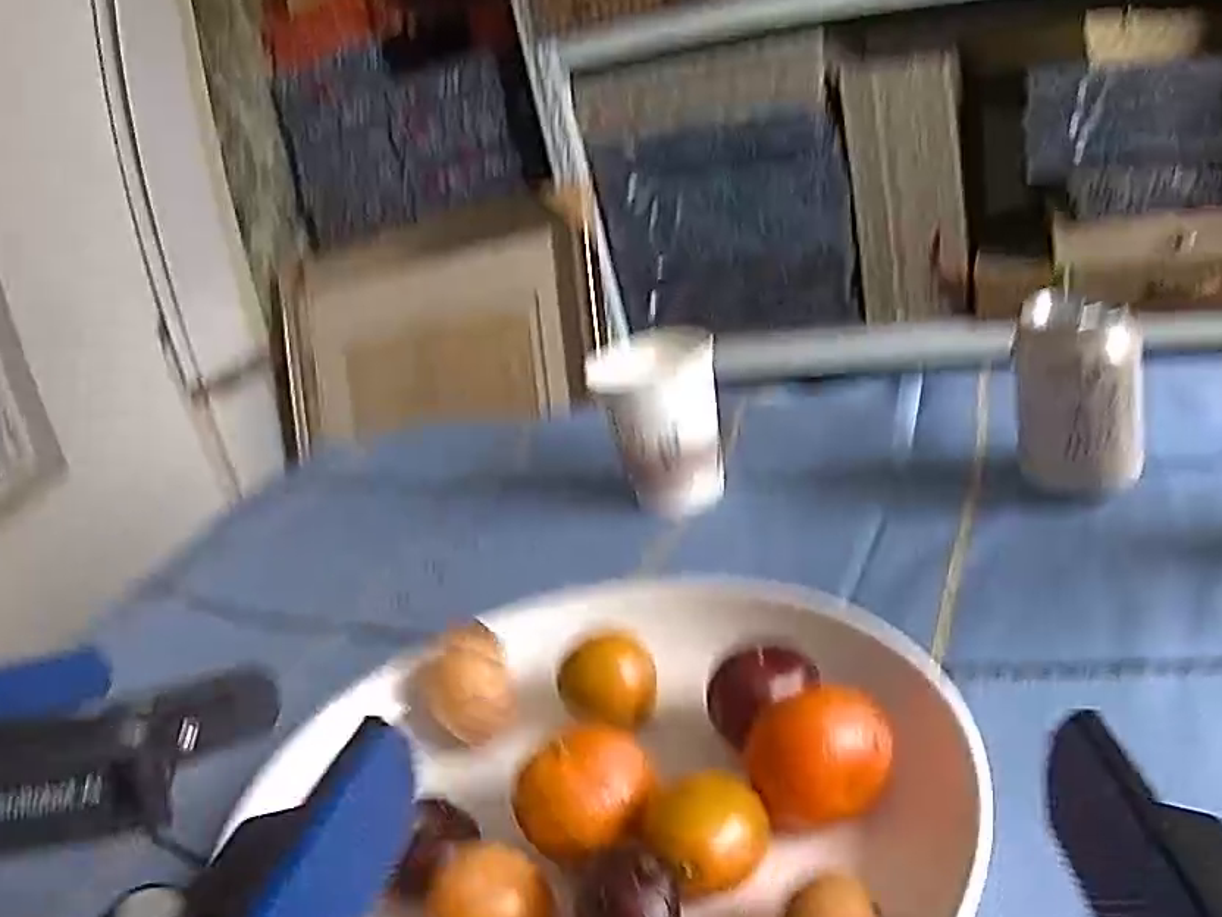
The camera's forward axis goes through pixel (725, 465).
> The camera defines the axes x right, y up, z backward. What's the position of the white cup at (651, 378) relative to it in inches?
(-1.8, 2.2, -19.0)
